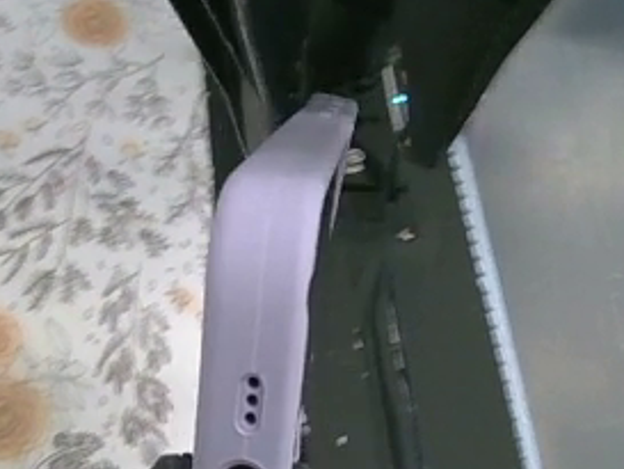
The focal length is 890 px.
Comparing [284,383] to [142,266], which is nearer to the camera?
[284,383]

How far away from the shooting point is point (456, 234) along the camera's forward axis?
21.03 inches

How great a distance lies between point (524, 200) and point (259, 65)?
0.409m

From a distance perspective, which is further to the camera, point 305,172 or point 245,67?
point 245,67

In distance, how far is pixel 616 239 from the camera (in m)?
0.572

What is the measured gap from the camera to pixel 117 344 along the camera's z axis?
0.430 metres

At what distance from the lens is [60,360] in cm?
41.6

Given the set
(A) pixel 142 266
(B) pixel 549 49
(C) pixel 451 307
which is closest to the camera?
(A) pixel 142 266

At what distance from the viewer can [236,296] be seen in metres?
0.096

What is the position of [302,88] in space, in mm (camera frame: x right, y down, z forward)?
(-2, -30, 196)

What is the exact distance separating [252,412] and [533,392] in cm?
41.5

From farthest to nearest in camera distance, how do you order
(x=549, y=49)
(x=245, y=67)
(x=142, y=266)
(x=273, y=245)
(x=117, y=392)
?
(x=549, y=49), (x=142, y=266), (x=117, y=392), (x=245, y=67), (x=273, y=245)

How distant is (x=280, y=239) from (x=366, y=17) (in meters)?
0.097

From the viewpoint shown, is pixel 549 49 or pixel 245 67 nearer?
pixel 245 67

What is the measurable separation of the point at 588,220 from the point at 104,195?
0.299m

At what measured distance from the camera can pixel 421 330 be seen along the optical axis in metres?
0.487

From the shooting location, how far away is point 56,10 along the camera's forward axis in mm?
543

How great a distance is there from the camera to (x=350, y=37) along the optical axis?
0.187 m

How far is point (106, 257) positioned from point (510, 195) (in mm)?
255

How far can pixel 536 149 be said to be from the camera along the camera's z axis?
0.597 m

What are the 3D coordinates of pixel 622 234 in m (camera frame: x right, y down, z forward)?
(0.193, 0.002, 0.577)

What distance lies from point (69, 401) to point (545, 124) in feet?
1.205

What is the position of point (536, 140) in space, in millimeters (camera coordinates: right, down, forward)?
(143, -58, 602)
